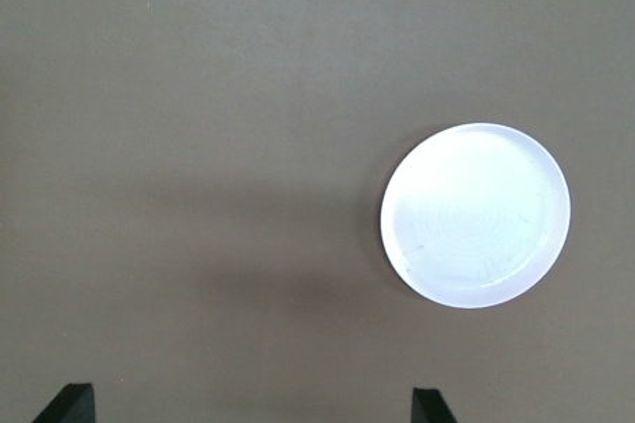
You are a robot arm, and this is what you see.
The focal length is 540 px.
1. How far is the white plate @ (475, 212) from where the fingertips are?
Around 427 millimeters, I'd say.
